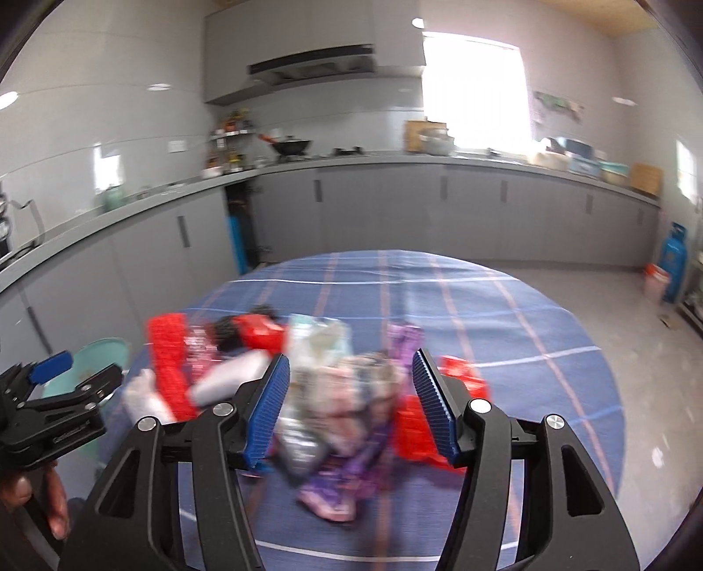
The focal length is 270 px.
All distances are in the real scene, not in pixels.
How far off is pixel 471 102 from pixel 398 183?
1.130 meters

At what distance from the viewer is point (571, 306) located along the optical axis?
4.120ft

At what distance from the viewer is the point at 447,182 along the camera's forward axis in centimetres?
154.8

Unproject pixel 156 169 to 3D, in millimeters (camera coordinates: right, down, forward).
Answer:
(-1261, -784, 1333)

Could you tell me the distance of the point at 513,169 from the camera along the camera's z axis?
4.673ft

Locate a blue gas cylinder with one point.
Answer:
(670, 259)

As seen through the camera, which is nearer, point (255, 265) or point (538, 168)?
point (538, 168)

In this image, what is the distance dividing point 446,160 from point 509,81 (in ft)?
4.179

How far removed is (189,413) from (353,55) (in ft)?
6.569

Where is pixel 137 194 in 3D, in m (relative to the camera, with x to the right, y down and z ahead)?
(-1.227, -0.549, 1.165)

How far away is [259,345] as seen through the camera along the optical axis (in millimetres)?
226

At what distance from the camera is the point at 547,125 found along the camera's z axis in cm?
159.9

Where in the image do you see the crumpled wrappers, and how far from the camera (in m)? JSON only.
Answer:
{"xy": [320, 351], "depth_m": 0.236}

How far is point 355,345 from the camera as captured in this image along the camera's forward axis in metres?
0.295

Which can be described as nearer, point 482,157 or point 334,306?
point 334,306

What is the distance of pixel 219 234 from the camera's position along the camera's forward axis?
133.8 centimetres

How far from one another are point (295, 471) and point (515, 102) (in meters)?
2.702

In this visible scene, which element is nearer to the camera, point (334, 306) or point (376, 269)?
point (334, 306)

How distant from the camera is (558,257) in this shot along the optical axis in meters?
1.635
